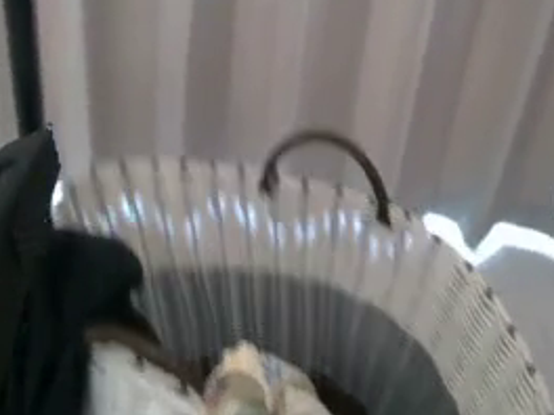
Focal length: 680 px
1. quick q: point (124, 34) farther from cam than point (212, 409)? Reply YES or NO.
YES
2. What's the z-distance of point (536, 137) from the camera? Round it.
51 in
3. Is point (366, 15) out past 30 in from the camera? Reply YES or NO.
YES
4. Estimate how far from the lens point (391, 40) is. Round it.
47 in
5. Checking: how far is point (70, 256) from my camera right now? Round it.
21 in
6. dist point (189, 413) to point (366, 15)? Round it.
34 in
